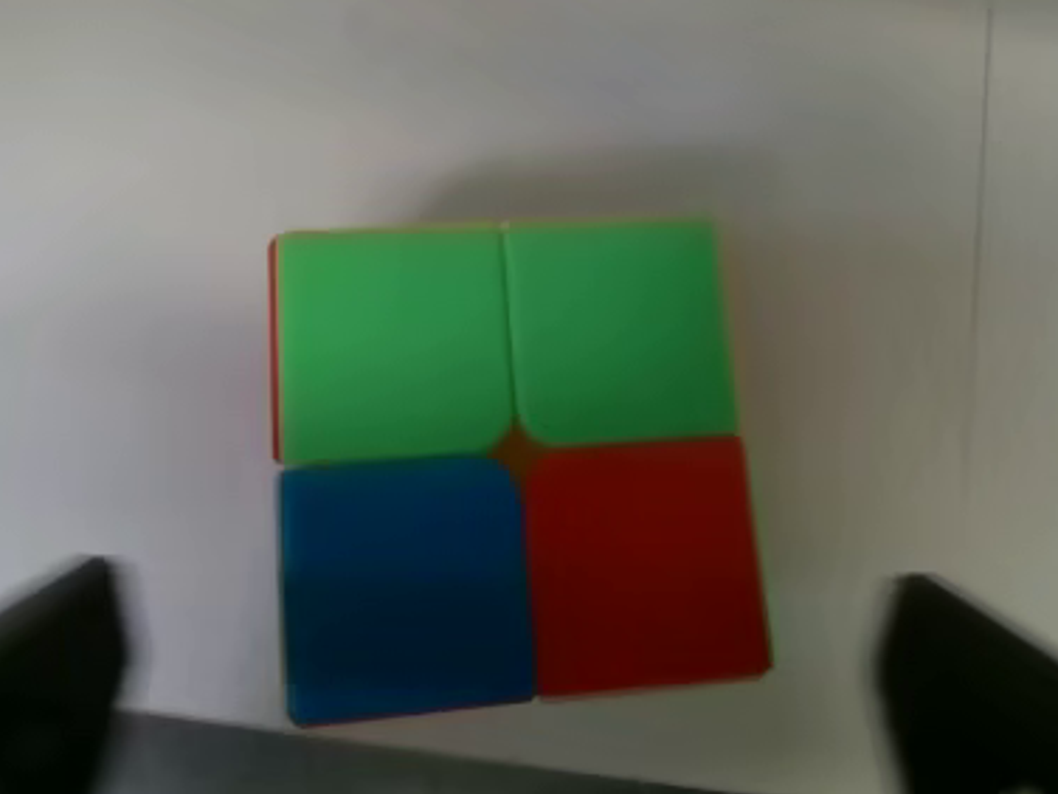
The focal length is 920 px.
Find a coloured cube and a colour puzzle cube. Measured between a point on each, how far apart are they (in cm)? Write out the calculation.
Coloured cube: pixel (617, 342), depth ≈ 10.8 cm
Colour puzzle cube: pixel (519, 558), depth ≈ 10.0 cm
Offset in the image plane ≈ 2.6 cm
Depth offset = 10.8 − 10.0 = 0.8 cm
Total distance = √(offset in the image plane² + depth offset²) = √(2.6² + 0.8²) = 2.7 cm
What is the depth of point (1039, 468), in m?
0.160
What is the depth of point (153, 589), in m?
0.139
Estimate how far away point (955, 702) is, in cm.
9.2
